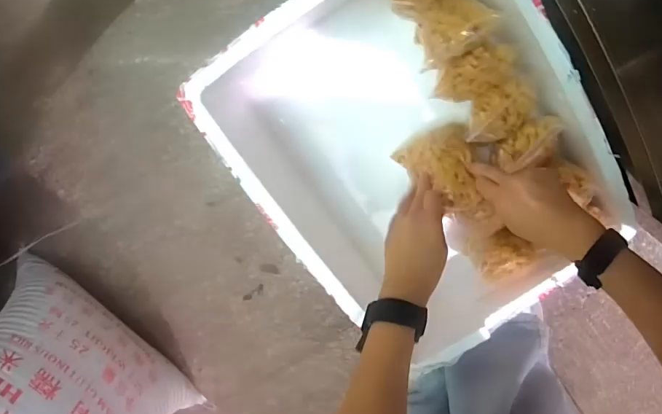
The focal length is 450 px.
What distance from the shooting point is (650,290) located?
0.328 m

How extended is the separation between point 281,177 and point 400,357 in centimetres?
30.6

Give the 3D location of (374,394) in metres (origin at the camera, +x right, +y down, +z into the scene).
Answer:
(0.034, 0.159, 0.359)

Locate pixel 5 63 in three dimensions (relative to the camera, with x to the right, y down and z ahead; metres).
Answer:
(-0.552, -0.232, 0.575)

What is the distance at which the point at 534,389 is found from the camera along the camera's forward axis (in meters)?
0.509

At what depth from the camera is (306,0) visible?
402 millimetres

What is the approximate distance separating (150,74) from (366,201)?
0.359 m

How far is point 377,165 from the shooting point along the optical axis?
23.40 inches

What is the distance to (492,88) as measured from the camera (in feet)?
1.538

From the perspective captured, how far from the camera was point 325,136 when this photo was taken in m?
0.583

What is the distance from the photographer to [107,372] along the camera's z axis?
1.862 ft

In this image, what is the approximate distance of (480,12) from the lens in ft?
1.416

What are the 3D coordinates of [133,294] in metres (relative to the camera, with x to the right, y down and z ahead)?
(-0.345, 0.148, 0.717)

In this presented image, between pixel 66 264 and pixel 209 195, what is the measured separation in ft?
1.080

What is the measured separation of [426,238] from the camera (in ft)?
1.469
